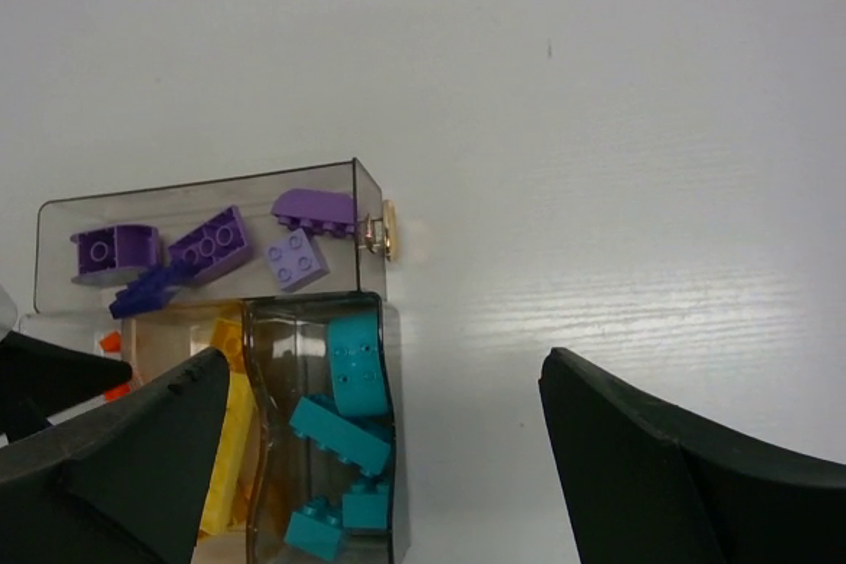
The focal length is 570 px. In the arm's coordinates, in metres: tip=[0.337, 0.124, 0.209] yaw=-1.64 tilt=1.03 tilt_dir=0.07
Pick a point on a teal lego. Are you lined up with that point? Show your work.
Teal lego: pixel (359, 383)
Where the gripper would land if it went straight down: (467, 369)
Offset right in the picture ≈ -0.060 m
Offset up in the picture ≈ -0.008 m
Picture right, in the arm's axes = (cos(yaw), sin(yaw)) = (cos(-1.64), sin(-1.64)) = (-0.069, -0.998)
Picture up, in the arm's axes = (-sin(yaw), cos(yaw)) = (0.998, -0.069)
Move = offset right · picture right + offset up · picture up = -0.060 · (-0.069, -0.998) + (-0.008) · (0.998, -0.069) = (-0.004, 0.060) m
Target = tip + move = (0.337, 0.124) + (-0.004, 0.060) = (0.333, 0.184) m
Length of the move = √((-0.004)² + 0.060²) = 0.060 m
Lined up (within 0.02 m)? 0.060 ≥ 0.02, so no
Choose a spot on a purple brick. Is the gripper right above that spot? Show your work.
Purple brick: pixel (298, 262)
Where the gripper would land if it went straight down: (467, 369)
Offset right in the picture ≈ -0.105 m
Offset up in the picture ≈ 0.070 m
Picture right, in the arm's axes = (cos(yaw), sin(yaw)) = (cos(-1.64), sin(-1.64)) = (-0.069, -0.998)
Picture up, in the arm's axes = (-sin(yaw), cos(yaw)) = (0.998, -0.069)
Move = offset right · picture right + offset up · picture up = -0.105 · (-0.069, -0.998) + 0.070 · (0.998, -0.069) = (0.077, 0.100) m
Target = tip + move = (0.337, 0.124) + (0.077, 0.100) = (0.414, 0.224) m
Length of the move = √(0.077² + 0.100²) = 0.126 m
Lined up (within 0.02 m)? 0.126 ≥ 0.02, so no
